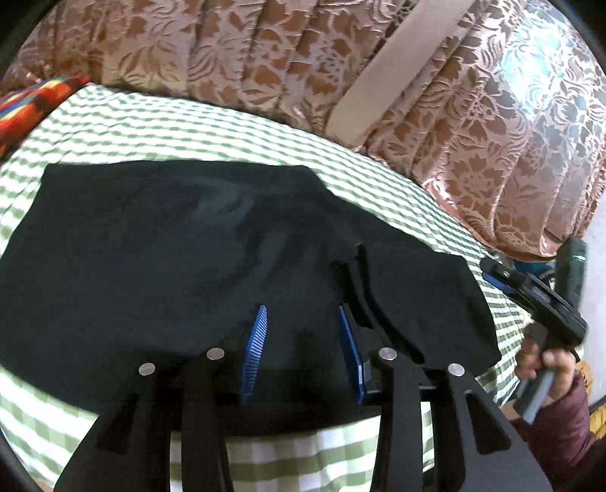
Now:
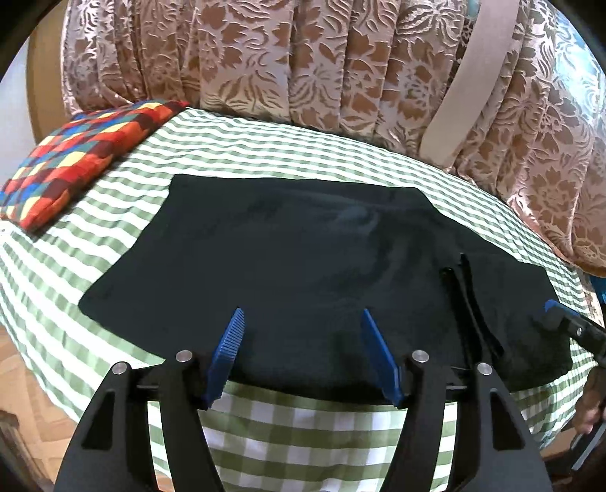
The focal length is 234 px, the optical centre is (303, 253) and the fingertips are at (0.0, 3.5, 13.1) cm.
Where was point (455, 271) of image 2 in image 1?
[349, 266]
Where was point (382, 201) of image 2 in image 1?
[263, 182]
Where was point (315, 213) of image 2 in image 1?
[177, 201]
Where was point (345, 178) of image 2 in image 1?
[227, 156]
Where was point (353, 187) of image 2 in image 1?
[231, 167]
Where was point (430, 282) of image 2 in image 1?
[318, 280]
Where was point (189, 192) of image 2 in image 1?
[55, 183]
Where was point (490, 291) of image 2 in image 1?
[393, 288]
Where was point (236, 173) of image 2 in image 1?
[110, 156]
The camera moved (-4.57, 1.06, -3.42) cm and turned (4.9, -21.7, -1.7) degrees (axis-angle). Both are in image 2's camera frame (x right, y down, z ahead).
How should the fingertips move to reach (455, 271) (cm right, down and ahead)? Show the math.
Match in image 1: (349, 266)
Lens distortion: too large to triangulate
Depth by eye ~ 20.0 cm
Right of the camera ~ 15.4 cm
Down from the camera ~ 1.8 cm
From the fingertips = (right, down, depth) - fingertips = (15.4, 1.8, 20.0) - (0.0, 3.5, 13.1) = (15.4, -1.7, 6.9) cm
Would closing now pinch that exact spot? no
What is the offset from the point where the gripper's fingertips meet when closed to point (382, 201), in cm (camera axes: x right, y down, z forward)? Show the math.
Match in image 1: (263, 182)
Lens distortion: too large to triangulate
Depth by eye ~ 25.3 cm
Right of the camera ~ 9.1 cm
Down from the camera ~ -6.0 cm
From the fingertips = (right, down, depth) - fingertips = (9.1, -6.0, 25.3) - (0.0, 3.5, 13.1) = (9.1, -9.5, 12.2) cm
Would closing now pinch that exact spot? no
